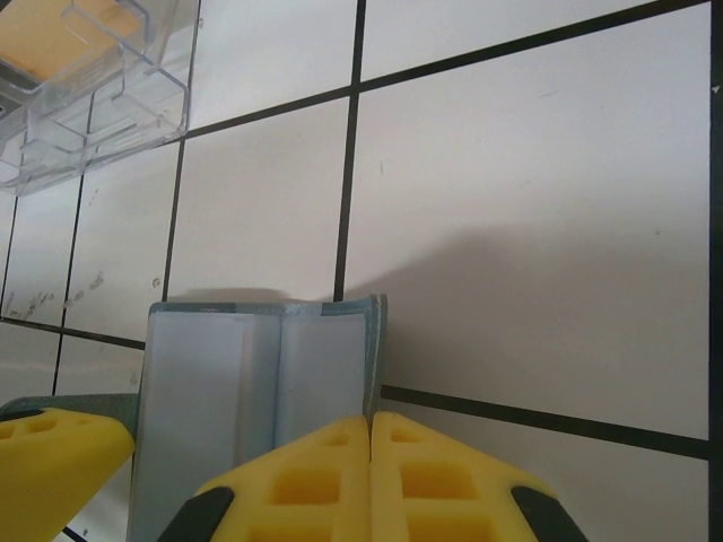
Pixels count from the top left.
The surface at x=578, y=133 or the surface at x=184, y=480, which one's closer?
the surface at x=578, y=133
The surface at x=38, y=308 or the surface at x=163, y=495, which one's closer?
the surface at x=163, y=495
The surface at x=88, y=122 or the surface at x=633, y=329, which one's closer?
the surface at x=633, y=329
